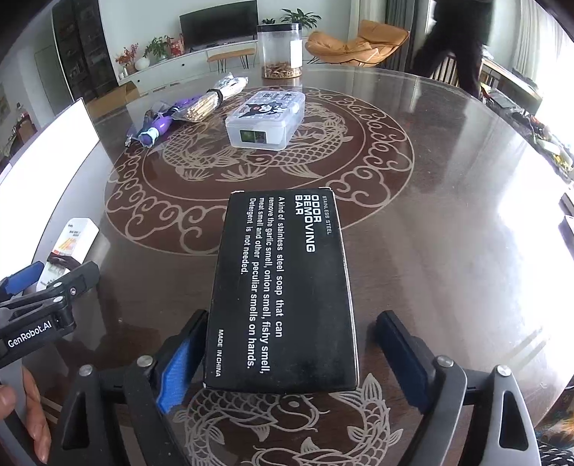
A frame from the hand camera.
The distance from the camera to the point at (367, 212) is 15.9 cm.
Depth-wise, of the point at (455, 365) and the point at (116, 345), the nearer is the point at (455, 365).
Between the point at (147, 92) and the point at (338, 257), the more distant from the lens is the point at (147, 92).
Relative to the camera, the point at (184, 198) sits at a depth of 17.7 cm.
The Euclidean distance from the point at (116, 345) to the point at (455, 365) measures 18.0 cm.
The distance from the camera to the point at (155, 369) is 6.4 cm.
